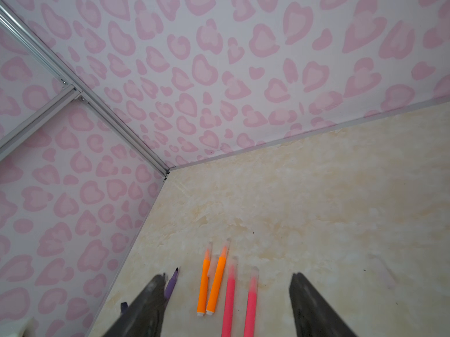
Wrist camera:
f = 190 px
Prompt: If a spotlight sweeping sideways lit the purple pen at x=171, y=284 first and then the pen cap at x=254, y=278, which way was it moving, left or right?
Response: right

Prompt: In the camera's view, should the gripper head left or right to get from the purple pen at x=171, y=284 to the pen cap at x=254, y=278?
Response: right

